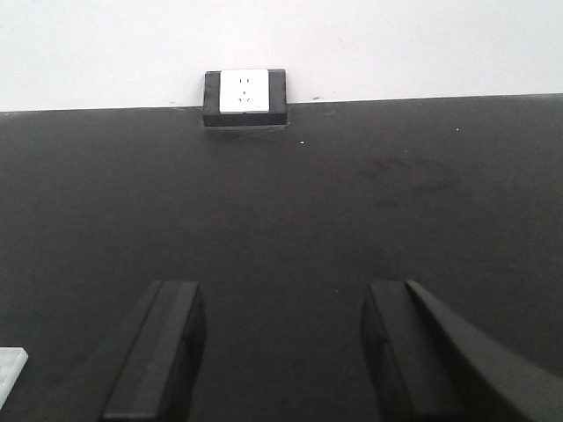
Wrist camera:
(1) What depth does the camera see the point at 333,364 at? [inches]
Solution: Approx. 15.1 inches.
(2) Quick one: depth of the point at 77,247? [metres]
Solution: Approx. 0.520 metres.
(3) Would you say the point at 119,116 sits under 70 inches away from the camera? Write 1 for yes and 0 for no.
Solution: 1
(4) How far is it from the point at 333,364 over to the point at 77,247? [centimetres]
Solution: Approx. 33.0 centimetres.
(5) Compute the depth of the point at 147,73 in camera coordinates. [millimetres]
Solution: Approx. 790 millimetres.
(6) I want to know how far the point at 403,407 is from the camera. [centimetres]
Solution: Approx. 8.0 centimetres.
